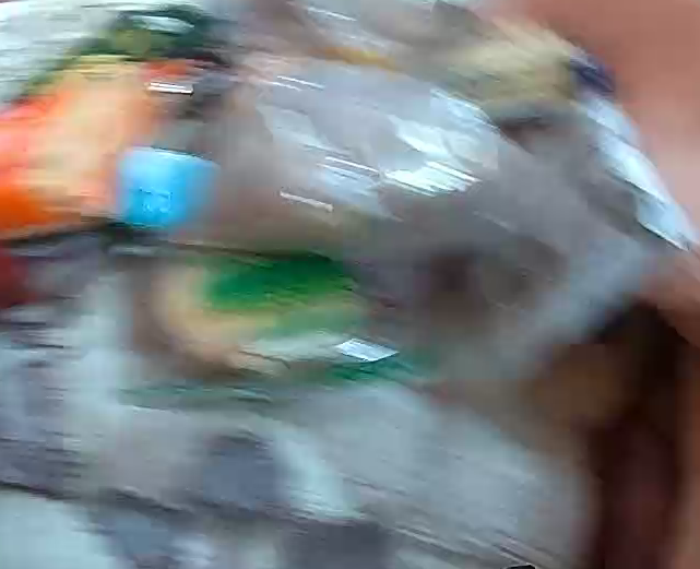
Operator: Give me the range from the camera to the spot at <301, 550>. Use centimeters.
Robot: The depth is 14.5 centimeters.
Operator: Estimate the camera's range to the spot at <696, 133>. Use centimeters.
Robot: About 14.9 centimeters from the camera.
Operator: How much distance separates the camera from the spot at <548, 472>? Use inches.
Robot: 6.0 inches, roughly.
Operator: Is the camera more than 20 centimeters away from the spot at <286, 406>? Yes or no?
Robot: No.
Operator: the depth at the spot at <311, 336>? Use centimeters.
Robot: Around 14.5 centimeters.
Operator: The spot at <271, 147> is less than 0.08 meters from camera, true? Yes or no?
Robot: No.
